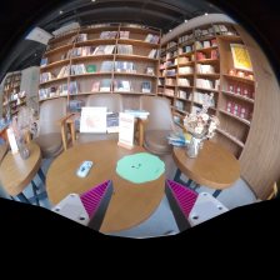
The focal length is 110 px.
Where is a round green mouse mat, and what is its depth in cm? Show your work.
Location: (140, 166)
Endpoints: (116, 168), (164, 168)
Size in pixels = 164 − 116 = 48 px
True size ≈ 24.0 cm
Depth = focal length × true size ÷ size in pixels = 110 × 24.0 ÷ 48 = 55.0 cm
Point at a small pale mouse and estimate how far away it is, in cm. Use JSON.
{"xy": [84, 168], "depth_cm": 45.6}
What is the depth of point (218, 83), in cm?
151.1
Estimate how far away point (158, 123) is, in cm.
136.5
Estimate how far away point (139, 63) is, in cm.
195.6
